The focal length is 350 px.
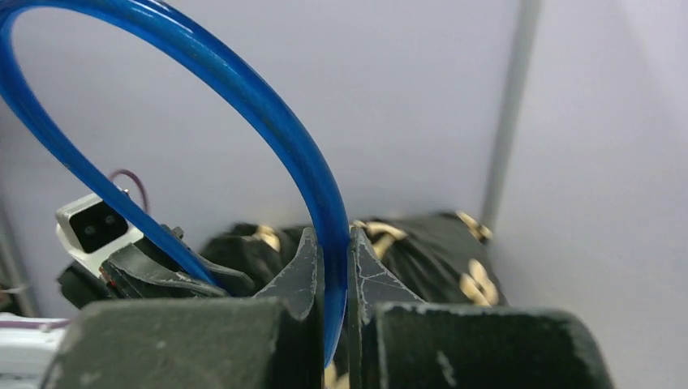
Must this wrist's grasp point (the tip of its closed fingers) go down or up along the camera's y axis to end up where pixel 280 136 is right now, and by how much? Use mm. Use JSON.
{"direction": "up", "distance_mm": 35}

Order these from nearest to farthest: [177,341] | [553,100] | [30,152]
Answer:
[177,341] < [30,152] < [553,100]

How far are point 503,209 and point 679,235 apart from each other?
364 mm

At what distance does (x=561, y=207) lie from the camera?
2.408 feet

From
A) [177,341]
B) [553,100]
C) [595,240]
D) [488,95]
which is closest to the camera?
[177,341]

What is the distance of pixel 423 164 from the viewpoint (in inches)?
32.60

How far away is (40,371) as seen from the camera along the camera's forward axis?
1.339 ft

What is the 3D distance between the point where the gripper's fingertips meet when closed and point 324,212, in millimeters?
35

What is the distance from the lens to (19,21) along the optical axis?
1.702ft

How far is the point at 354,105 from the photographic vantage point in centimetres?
72.7

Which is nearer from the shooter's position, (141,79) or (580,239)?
(141,79)

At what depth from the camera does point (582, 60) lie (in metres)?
0.668

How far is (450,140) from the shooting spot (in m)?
0.827

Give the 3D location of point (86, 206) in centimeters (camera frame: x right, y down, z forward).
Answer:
(-21.8, 0.9, 29.6)

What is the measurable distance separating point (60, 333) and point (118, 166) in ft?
1.042

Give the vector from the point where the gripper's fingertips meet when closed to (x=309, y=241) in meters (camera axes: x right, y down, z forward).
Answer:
(-0.010, -0.001, -0.027)

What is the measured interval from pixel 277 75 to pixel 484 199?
0.608 m

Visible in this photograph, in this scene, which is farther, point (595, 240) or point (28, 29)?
point (595, 240)

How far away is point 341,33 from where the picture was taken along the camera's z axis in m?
0.668

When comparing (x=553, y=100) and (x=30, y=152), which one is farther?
(x=553, y=100)

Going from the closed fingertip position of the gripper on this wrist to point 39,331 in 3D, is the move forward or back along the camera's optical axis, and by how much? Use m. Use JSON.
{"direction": "forward", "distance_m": 0.266}

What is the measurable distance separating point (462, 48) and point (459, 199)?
362mm

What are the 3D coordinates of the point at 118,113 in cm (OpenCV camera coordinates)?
(-38.6, -14.3, 59.9)

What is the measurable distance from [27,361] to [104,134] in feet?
1.188

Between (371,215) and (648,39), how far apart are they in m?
0.586

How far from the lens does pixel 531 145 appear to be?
794 mm

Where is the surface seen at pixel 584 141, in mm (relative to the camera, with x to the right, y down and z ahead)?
(473, -106, 678)
